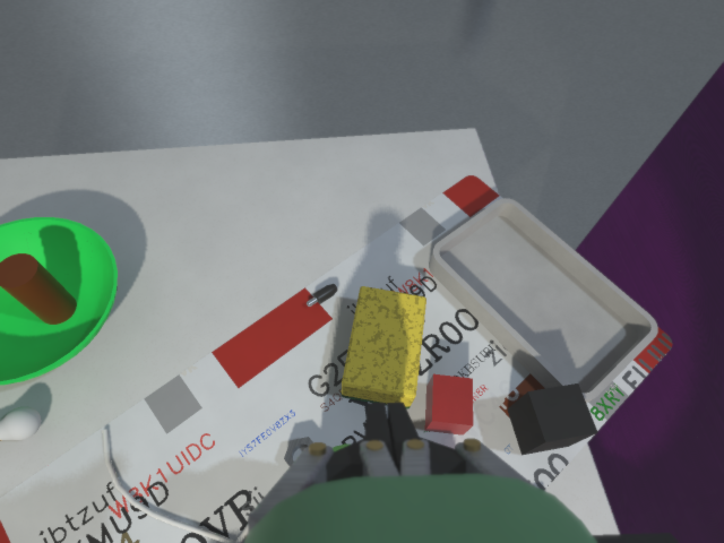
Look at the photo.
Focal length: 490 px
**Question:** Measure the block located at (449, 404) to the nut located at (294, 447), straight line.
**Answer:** About 5.1 inches.

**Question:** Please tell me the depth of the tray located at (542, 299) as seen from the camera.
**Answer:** About 19.4 inches.

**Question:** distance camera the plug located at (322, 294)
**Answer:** About 18.6 inches.

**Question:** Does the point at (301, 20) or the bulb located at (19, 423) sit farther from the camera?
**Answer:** The point at (301, 20).

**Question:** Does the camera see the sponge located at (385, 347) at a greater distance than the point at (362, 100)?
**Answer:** No.

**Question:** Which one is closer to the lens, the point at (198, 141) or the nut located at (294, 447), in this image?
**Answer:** The nut located at (294, 447).

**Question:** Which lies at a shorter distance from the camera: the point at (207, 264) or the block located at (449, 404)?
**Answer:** The block located at (449, 404).

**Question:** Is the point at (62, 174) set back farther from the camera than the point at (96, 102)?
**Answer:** No.

